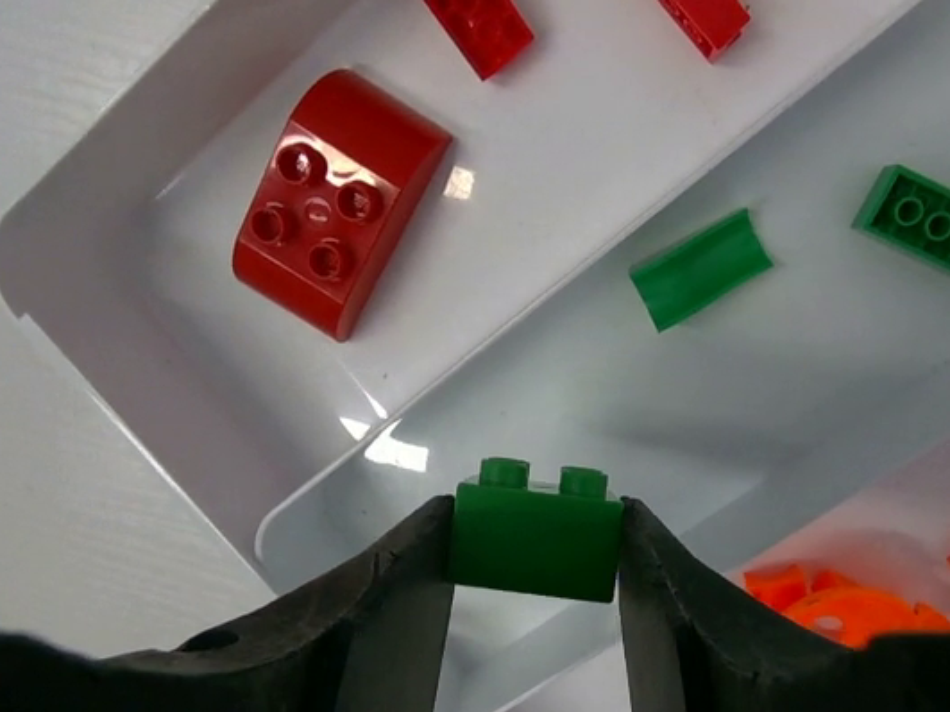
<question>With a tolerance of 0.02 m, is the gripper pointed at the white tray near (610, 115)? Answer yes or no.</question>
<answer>No.</answer>
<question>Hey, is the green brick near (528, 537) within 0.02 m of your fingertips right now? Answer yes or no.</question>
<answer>Yes.</answer>
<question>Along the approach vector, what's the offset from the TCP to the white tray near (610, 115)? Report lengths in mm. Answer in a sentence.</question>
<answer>Along the gripper's pointing direction, the white tray near (610, 115) lies ahead of the fingertips by 88 mm.</answer>
